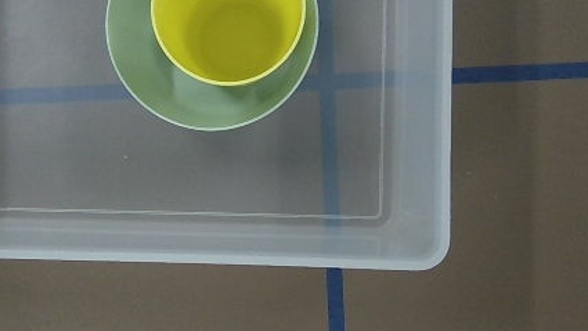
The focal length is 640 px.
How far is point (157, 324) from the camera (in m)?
0.40
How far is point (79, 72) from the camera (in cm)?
40.5
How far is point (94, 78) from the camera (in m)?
0.41
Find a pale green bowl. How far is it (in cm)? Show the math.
Pixel: (172, 94)
Edge pixels: (105, 23), (317, 23)
Apparent span = 317 - 105 = 212 px
Actual span ≈ 11.8 cm
Distance from the camera = focal length × actual span / apparent span = 640 × 11.8 / 212 = 35.6 cm
